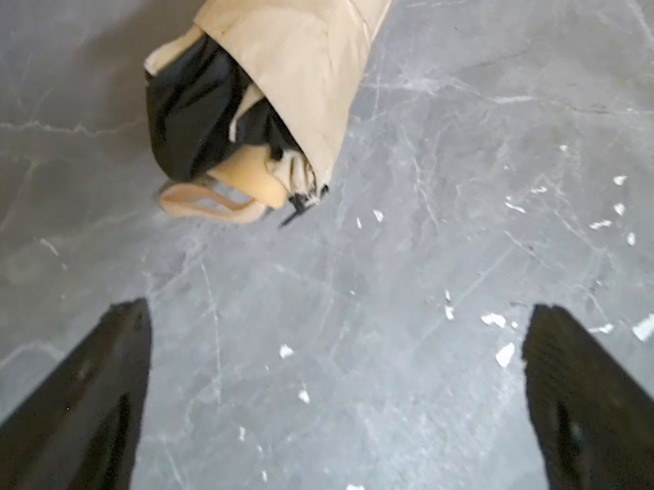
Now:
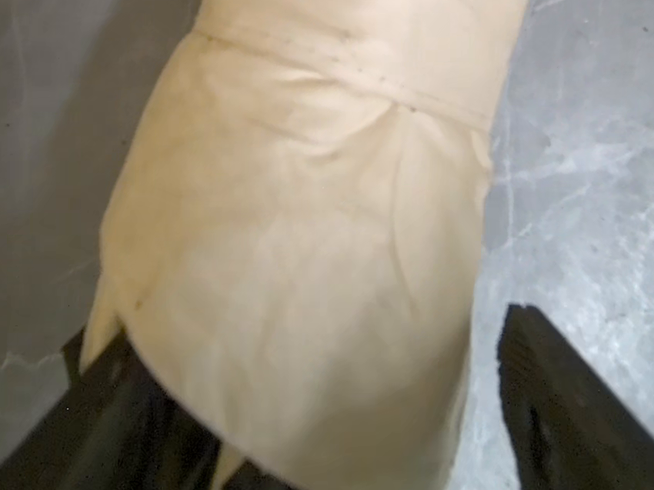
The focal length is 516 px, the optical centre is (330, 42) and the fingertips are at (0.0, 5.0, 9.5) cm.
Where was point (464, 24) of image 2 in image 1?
out of view
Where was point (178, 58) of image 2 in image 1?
out of view
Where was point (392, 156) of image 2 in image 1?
[332, 5]
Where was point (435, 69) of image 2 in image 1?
out of view
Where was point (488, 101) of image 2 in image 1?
[372, 11]
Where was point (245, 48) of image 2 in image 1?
out of view
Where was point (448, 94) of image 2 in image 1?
out of view
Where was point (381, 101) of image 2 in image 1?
out of view
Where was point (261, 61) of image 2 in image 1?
out of view
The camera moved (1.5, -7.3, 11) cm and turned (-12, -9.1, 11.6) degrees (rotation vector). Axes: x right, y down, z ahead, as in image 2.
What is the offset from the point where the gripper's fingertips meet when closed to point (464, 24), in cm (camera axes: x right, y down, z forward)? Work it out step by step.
Same point in image 1: out of view, so can't triangulate
Depth by eye ≈ 8.5 cm
Right of the camera = (x - centre x) × depth / focal length = (464 - 330) × 8.5 / 516 = 2.2 cm
Down from the camera = (y - centre y) × depth / focal length = (24 - 42) × 8.5 / 516 = -0.3 cm
From the fingertips = (right, down, depth) - fingertips = (2.2, -0.3, 8.5) - (0.0, 5.0, 9.5) = (2.2, -5.3, -1.0) cm
Between the fingers? no
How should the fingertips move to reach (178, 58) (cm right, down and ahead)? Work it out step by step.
Same point in image 1: out of view, so can't triangulate
Depth by eye ≈ 9.0 cm
Right of the camera = (x - centre x) × depth / focal length = (178 - 330) × 9.0 / 516 = -2.7 cm
Down from the camera = (y - centre y) × depth / focal length = (58 - 42) × 9.0 / 516 = 0.3 cm
From the fingertips = (right, down, depth) - fingertips = (-2.7, 0.3, 9.0) - (0.0, 5.0, 9.5) = (-2.7, -4.7, -0.5) cm
Between the fingers? no
